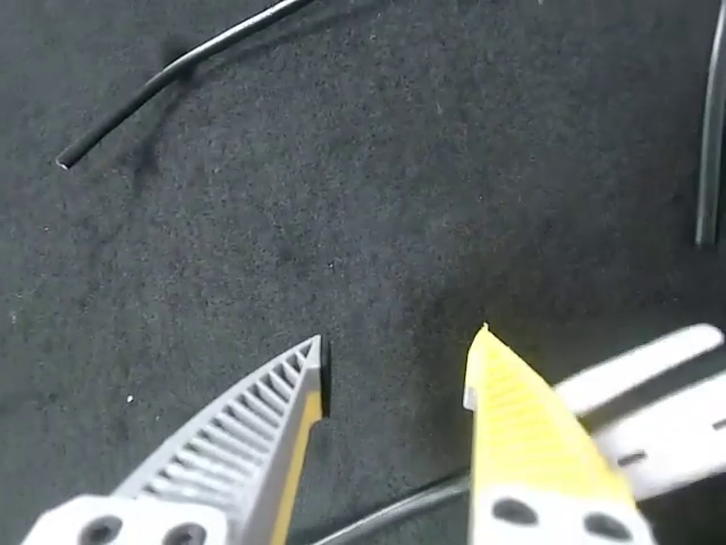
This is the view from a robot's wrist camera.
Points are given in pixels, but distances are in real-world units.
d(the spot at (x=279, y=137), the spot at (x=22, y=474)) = 15.6 cm
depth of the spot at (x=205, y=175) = 18.5 cm
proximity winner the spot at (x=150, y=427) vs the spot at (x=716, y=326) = the spot at (x=716, y=326)
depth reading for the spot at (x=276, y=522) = 8.8 cm
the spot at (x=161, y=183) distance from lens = 19.0 cm
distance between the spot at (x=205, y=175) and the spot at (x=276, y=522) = 12.9 cm
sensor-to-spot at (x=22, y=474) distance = 19.2 cm
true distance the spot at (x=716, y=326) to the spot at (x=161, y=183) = 18.1 cm
